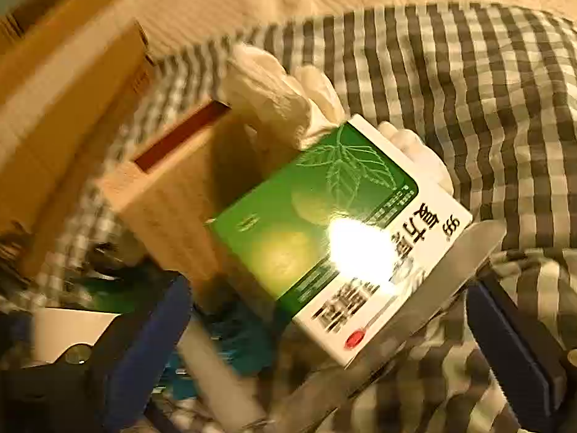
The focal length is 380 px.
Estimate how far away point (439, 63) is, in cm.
24.7
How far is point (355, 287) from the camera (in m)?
0.139
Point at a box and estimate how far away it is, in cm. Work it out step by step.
Pixel: (346, 230)
Endpoints: (270, 176), (407, 299)
Size in the image = √((407 − 270)² + (299 − 176)²) = 184 px
True size ≈ 7.4 cm
Distance from the camera = focal length × true size ÷ size in the image = 380 × 7.4 ÷ 184 = 15.3 cm
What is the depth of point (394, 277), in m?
0.144
